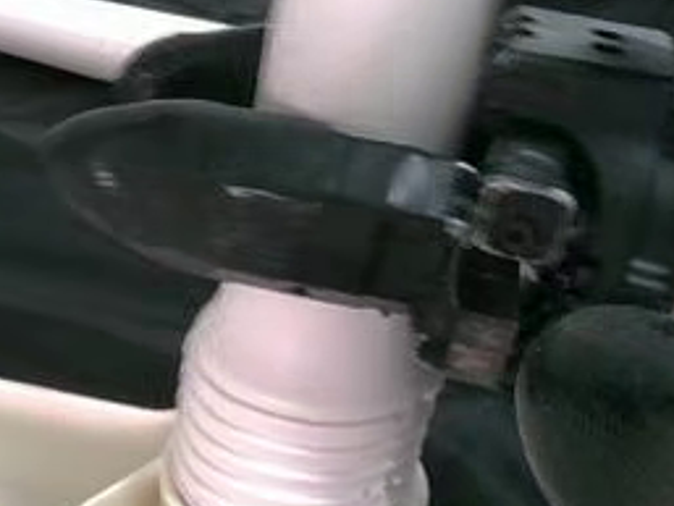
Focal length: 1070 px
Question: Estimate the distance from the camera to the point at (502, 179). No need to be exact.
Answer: 0.15m

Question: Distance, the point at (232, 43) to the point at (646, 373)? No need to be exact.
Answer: 0.12m

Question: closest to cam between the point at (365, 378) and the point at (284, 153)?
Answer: the point at (284, 153)

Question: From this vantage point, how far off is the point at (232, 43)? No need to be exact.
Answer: 0.19m

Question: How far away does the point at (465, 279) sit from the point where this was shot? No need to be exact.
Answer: 0.15m

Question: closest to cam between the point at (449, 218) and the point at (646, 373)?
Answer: the point at (646, 373)

